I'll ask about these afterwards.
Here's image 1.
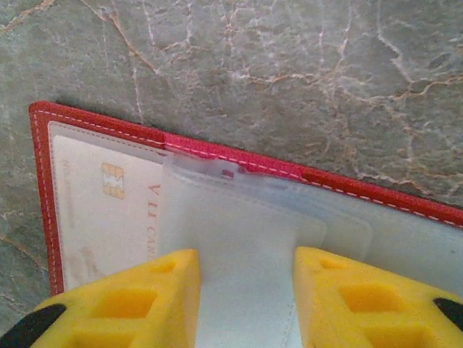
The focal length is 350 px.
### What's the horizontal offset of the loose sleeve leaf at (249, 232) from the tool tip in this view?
0.1 centimeters to the right to line up with the loose sleeve leaf at (249, 232).

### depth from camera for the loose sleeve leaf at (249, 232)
About 9.3 centimeters.

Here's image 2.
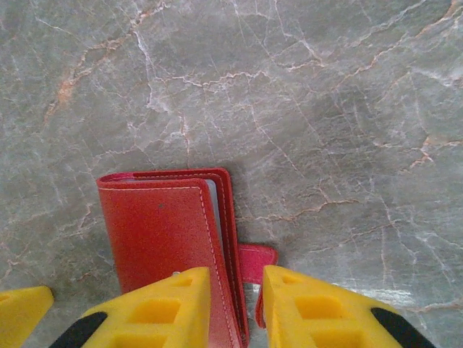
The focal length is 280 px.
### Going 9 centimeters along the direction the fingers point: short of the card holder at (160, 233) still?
No

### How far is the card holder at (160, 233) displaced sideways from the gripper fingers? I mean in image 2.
Approximately 3.6 centimeters to the left.

